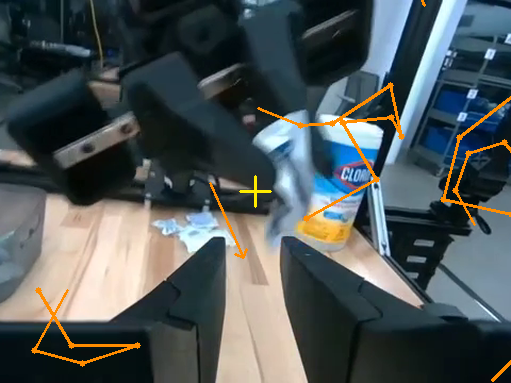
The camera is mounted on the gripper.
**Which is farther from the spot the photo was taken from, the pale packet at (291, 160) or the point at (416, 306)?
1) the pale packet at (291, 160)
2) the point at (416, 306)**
2

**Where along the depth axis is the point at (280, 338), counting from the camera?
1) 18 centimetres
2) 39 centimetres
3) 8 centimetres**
2

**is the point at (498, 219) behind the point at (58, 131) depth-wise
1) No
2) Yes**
2

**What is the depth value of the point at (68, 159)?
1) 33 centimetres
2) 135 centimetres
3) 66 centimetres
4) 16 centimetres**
4

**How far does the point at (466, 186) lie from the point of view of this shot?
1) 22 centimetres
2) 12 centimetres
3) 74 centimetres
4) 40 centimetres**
3

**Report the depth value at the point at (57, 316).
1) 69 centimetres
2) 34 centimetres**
2

